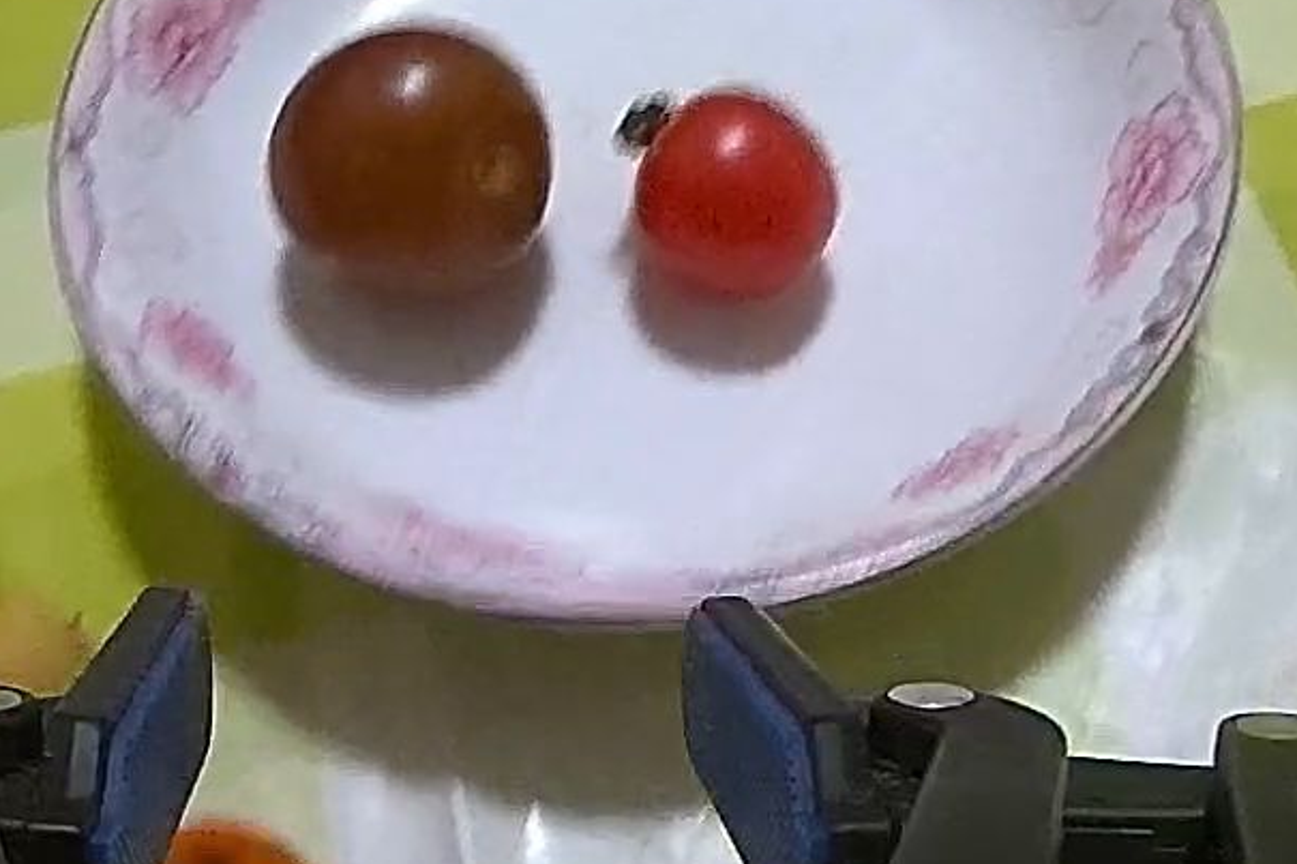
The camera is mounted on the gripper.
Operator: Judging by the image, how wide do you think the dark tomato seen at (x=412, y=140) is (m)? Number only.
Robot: 0.04
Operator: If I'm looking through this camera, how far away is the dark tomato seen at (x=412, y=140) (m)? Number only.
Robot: 0.22
